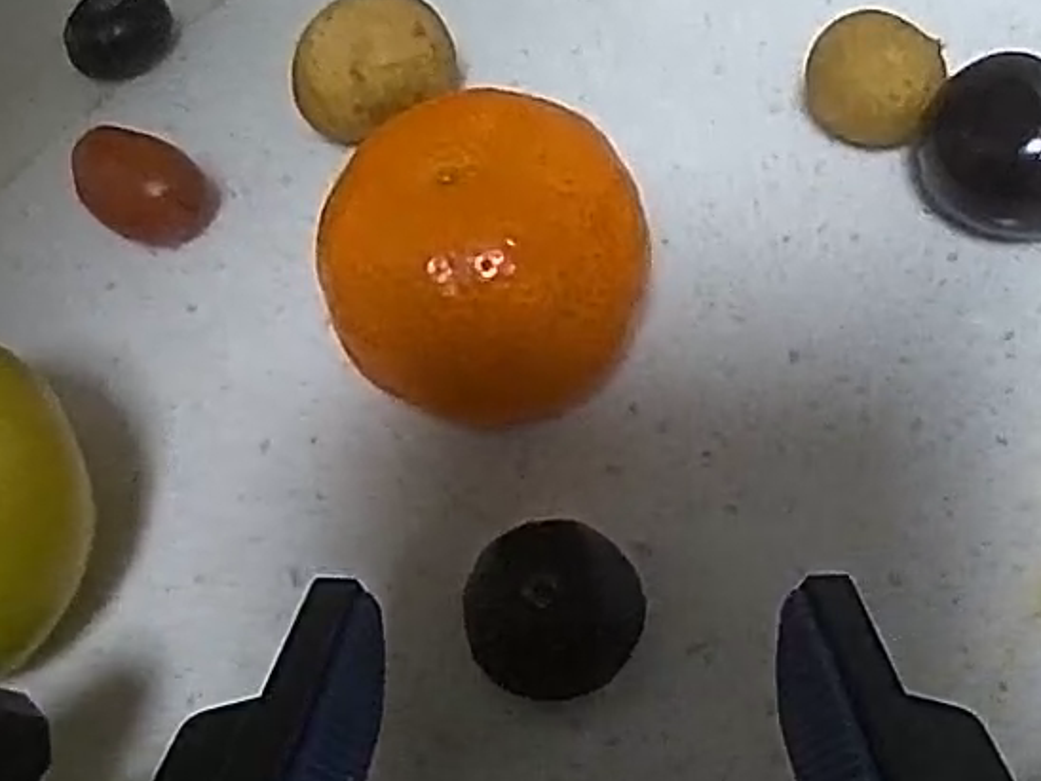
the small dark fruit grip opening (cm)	2.2
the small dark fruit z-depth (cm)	13.3
